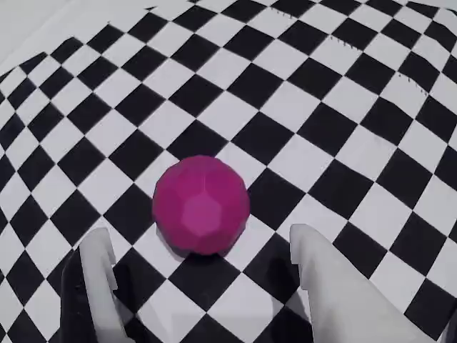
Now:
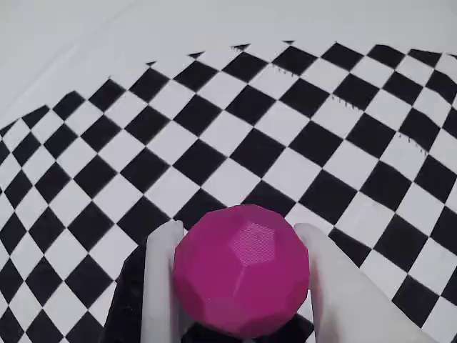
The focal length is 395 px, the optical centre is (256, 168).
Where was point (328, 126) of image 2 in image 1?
[326, 63]
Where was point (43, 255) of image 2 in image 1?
[31, 193]
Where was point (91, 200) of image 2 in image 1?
[84, 136]
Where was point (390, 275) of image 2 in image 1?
[394, 211]
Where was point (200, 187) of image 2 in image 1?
[195, 118]
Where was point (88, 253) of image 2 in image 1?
[76, 188]
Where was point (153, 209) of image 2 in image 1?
[146, 141]
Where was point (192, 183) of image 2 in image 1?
[187, 115]
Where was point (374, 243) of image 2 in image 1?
[376, 176]
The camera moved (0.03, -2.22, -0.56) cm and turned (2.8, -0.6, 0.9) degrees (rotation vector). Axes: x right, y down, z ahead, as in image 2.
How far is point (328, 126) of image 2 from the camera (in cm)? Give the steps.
Same point in image 1: (326, 63)
Lens distortion: too large to triangulate
Depth ≈ 19.2 cm
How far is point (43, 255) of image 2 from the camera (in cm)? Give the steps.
Same point in image 1: (31, 193)
Lens distortion: too large to triangulate
Depth ≈ 16.7 cm
